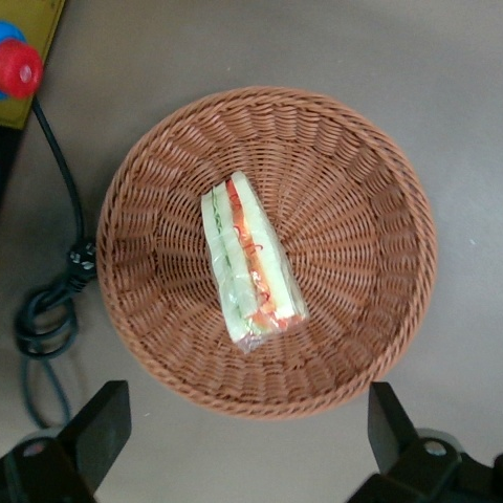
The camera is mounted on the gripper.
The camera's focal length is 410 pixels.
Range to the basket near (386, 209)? Approximately 36.5cm
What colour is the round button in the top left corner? The round button is red.
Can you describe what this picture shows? A wrapped sandwich lies in a round wicker basket on a grey surface, with black gripper fingers at the bottom and a coiled cable on the left.
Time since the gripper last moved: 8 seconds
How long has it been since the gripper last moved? It has been 8 seconds since the gripper last moved.
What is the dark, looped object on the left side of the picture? It is a coiled black cable.
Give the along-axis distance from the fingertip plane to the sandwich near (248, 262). Approximately 14.5cm
